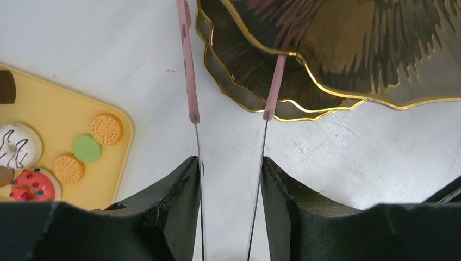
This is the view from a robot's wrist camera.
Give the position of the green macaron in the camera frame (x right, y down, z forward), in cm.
(-22.7, 2.5, 36.2)

